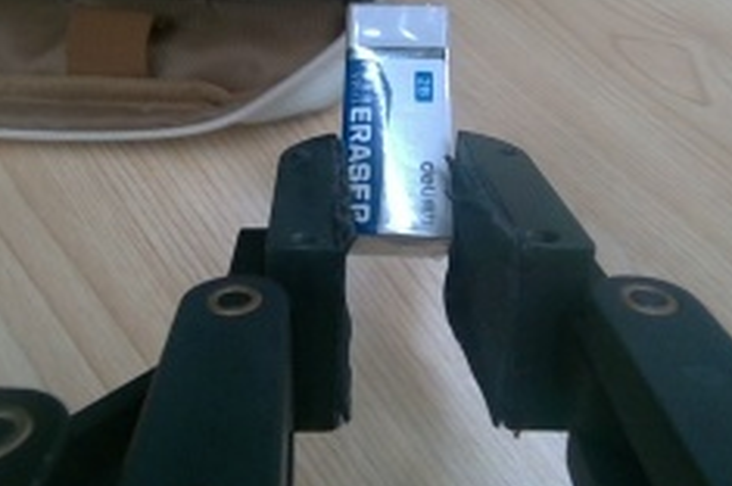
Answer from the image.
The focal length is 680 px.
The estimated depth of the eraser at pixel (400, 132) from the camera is 10 cm.
